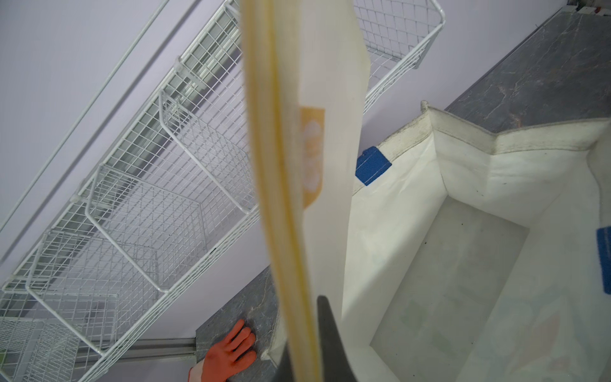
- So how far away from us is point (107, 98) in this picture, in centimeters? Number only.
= 23.8
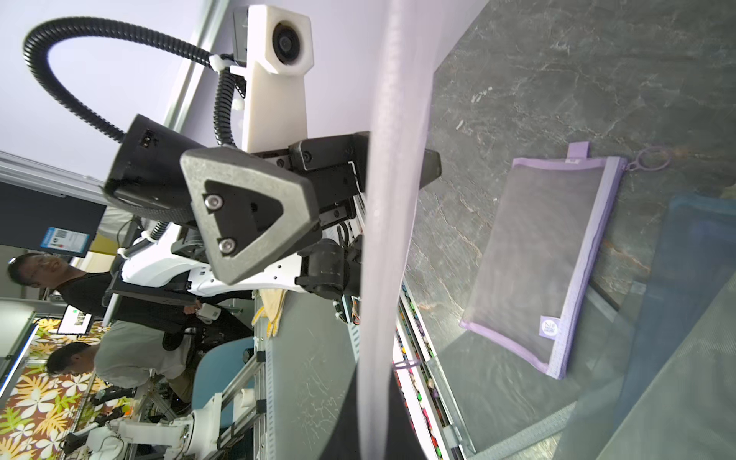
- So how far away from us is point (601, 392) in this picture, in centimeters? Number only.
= 23.9
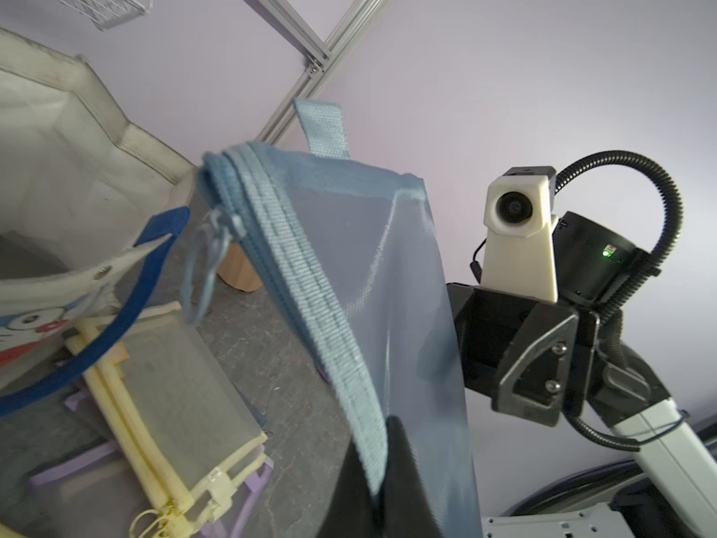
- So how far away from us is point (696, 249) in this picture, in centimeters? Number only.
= 51.7
